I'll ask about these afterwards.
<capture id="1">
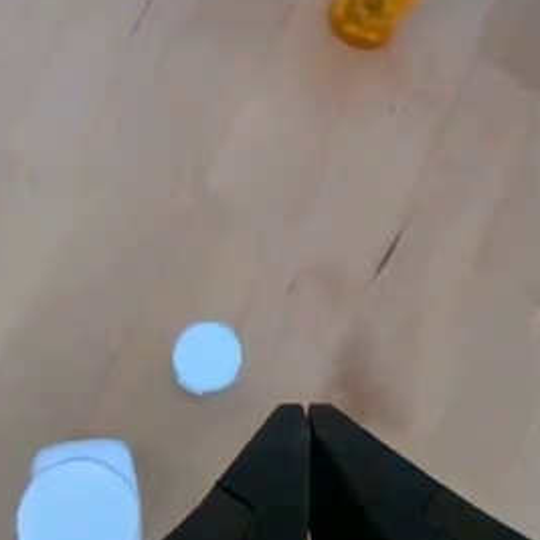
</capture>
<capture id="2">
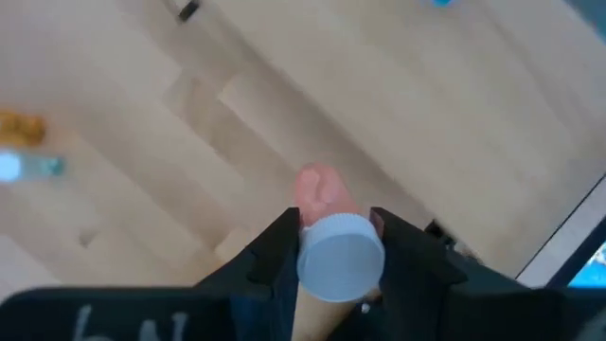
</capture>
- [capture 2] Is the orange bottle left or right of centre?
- Left.
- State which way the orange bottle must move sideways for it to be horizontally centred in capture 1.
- Left.
